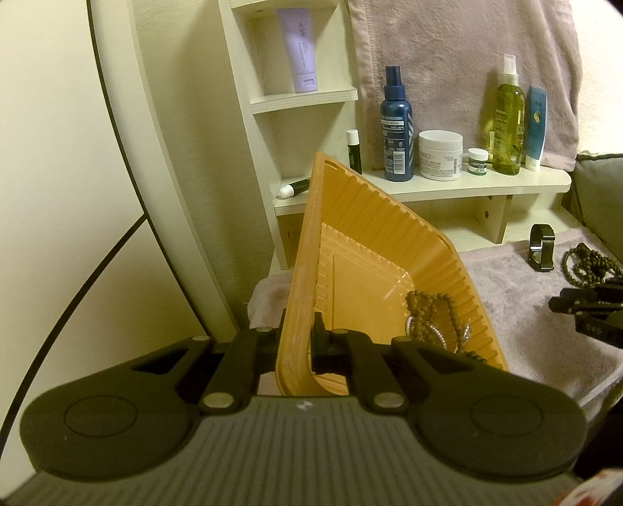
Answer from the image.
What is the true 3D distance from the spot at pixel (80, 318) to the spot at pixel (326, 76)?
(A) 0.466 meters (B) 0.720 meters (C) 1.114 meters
A
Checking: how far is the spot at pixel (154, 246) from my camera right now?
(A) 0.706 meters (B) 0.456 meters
B
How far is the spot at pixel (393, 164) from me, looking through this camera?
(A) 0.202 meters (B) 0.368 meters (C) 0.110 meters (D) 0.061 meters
B
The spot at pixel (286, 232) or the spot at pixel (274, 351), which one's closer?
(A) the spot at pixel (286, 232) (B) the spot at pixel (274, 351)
B
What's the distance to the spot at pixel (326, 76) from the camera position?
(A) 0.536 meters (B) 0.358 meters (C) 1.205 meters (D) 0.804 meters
B
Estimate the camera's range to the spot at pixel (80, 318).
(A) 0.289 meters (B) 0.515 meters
A
